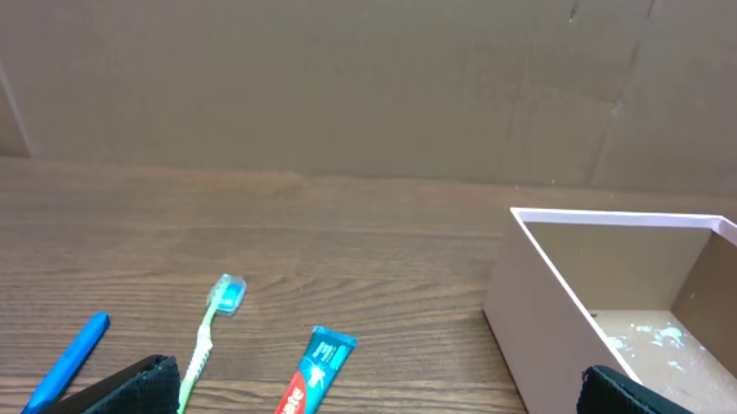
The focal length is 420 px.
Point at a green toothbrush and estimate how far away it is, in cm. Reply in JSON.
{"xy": [227, 291], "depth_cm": 35.8}
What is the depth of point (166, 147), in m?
0.585
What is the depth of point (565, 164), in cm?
62.4
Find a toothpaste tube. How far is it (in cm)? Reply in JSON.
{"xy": [331, 345], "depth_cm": 31.5}
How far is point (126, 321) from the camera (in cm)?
33.1
